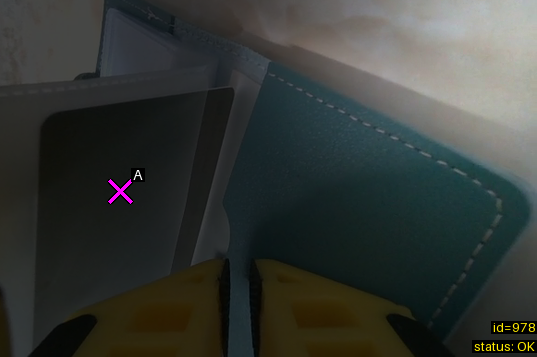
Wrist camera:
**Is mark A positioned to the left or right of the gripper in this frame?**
left

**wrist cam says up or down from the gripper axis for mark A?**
up

